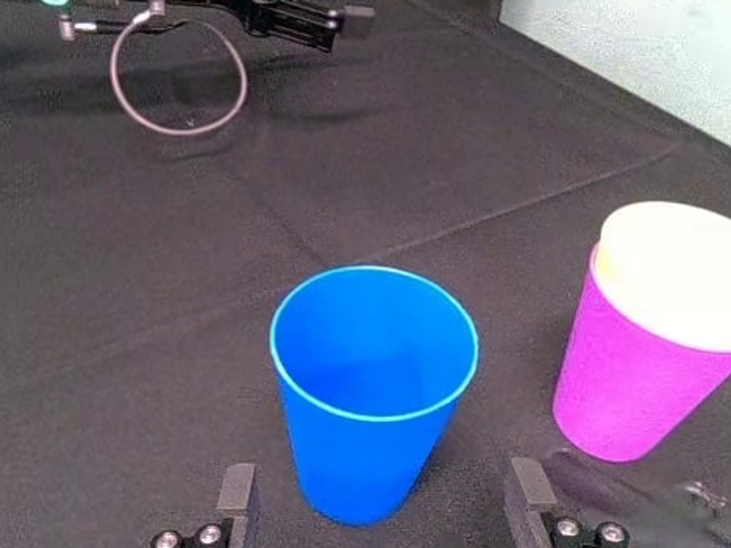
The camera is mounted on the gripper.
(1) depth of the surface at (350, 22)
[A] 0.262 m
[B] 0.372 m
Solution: B
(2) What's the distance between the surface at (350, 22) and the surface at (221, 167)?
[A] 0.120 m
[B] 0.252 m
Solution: A
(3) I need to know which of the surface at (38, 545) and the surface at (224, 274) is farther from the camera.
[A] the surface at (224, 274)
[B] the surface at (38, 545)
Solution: A
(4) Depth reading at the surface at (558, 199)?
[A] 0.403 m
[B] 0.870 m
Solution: A
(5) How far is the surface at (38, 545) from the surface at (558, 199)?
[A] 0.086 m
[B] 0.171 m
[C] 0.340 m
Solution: C
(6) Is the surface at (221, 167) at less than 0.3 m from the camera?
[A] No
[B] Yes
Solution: A
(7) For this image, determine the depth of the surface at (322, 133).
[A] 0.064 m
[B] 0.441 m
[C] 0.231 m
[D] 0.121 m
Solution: B
